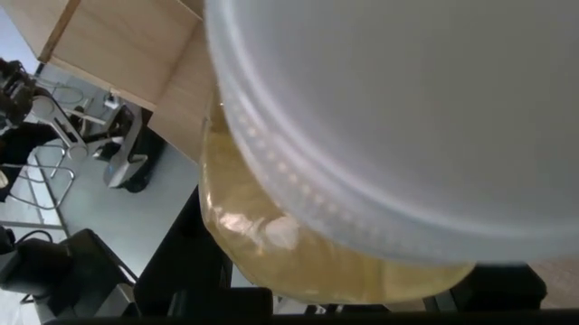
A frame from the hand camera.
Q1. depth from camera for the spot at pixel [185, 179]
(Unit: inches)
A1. I'd say 70.7 inches.

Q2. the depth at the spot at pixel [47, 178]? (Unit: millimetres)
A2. 2883 millimetres.

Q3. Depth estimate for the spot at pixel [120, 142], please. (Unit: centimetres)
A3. Looks like 189.1 centimetres.

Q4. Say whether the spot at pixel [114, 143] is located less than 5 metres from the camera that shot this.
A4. Yes.

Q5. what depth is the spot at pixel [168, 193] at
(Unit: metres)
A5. I'd say 1.842 metres.

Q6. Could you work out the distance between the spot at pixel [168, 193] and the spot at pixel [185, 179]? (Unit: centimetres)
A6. I'd say 16.2 centimetres.

